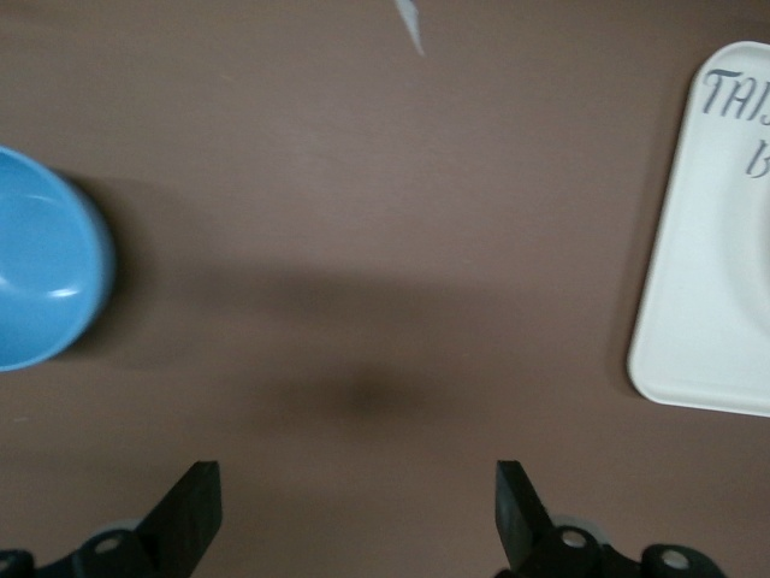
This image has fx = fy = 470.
[request] What is the two-direction offset between the gripper axis and the blue bowl at 57,255 in millimetres? Use a full sentence.
[reply] The alignment correction needed for the blue bowl at 57,255 in the end effector's frame is 212 mm to the left and 75 mm up.
[request] Is the gripper going to be short of the blue bowl at 57,255 even after moving 70 mm in the direction it points?
[reply] Yep.
